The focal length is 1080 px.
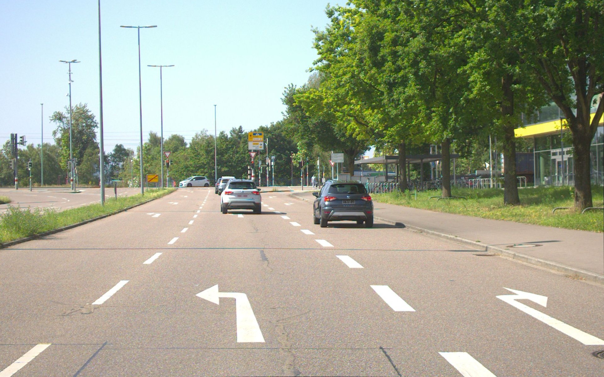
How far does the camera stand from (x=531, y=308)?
41.6 ft

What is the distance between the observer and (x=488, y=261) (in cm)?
2009

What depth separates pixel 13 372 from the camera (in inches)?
327

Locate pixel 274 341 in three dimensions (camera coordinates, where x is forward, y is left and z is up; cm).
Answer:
(989, 23, -143)

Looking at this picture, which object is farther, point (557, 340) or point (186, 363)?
point (557, 340)

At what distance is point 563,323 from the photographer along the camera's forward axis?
11457 mm

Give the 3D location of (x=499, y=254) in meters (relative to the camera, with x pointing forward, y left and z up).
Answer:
(21.90, -4.06, -1.42)

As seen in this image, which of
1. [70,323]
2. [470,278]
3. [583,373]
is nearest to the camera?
[583,373]

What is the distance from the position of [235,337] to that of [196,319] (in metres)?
1.30

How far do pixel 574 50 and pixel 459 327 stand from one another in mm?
24841

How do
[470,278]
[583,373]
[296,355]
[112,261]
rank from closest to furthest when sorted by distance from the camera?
[583,373] → [296,355] → [470,278] → [112,261]

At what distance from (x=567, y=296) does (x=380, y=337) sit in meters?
4.67

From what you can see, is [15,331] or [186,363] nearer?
[186,363]

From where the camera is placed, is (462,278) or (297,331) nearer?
(297,331)

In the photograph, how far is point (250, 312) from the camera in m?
12.0

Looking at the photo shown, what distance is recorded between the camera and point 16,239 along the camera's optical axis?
79.2ft

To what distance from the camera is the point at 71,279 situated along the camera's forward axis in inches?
620

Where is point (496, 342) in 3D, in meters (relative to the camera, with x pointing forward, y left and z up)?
(9.99, -1.82, -1.46)

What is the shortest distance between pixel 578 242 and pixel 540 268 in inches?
187

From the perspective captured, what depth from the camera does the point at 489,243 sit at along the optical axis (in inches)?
952

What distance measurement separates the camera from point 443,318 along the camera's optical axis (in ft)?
38.4

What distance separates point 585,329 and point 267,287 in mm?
4855

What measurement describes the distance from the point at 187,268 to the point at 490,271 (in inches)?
195
